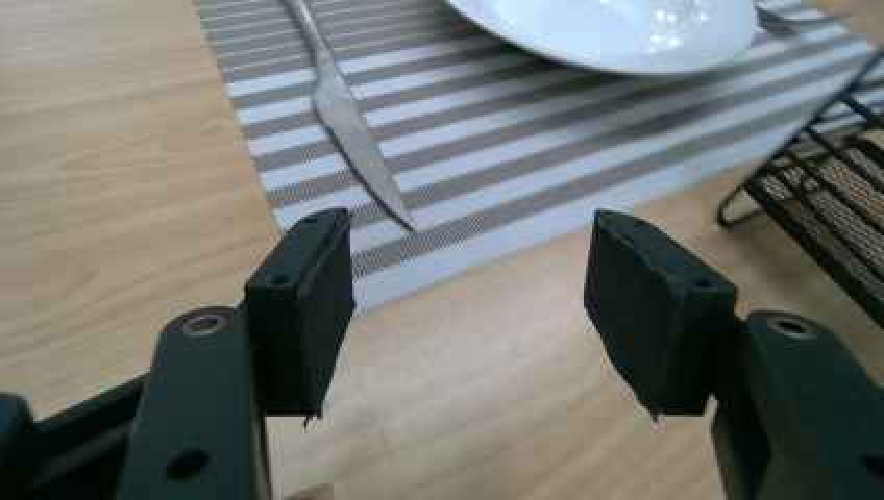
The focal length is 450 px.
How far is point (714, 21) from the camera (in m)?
0.272
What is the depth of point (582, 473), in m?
0.149
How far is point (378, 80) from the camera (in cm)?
25.0
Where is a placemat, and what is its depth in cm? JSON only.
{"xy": [501, 157], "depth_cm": 22.7}
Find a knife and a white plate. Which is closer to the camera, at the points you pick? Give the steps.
Knife: pixel (349, 115), depth ≈ 22.9 cm
White plate: pixel (614, 26), depth ≈ 29.8 cm
Depths: 22.9 < 29.8
Answer: knife
